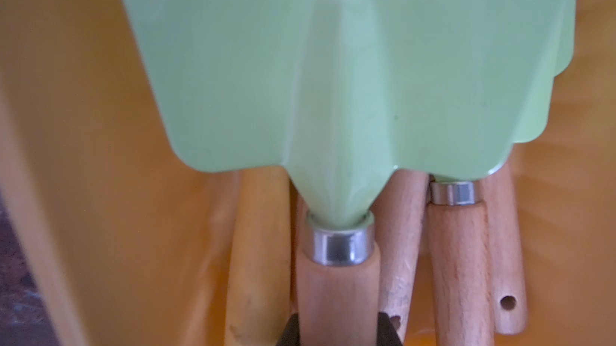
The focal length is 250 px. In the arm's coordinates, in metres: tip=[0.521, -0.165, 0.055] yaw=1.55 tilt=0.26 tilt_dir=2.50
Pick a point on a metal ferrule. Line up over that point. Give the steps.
Metal ferrule: at (461, 192)
Where the gripper would land: (339, 326)
Gap right in the image ≈ 0.048 m
Gap up in the image ≈ 0.046 m
Image right, in the arm's axes = (cos(yaw), sin(yaw)) = (cos(1.55), sin(1.55)) = (0.021, 1.000)
Image up, in the arm's axes = (-sin(yaw), cos(yaw)) = (-1.000, 0.021)
Move = gap right × image right + gap up × image up = 0.048 × (0.021, 1.000) + 0.046 × (-1.000, 0.021) = (-0.045, 0.049) m
Target = tip + move = (0.521, -0.165) + (-0.045, 0.049) = (0.476, -0.116) m
Distance to move = √((-0.045)² + 0.049²) = 0.067 m
Lined up before moving (within 0.02 m)? 0.067 ≥ 0.02, so no
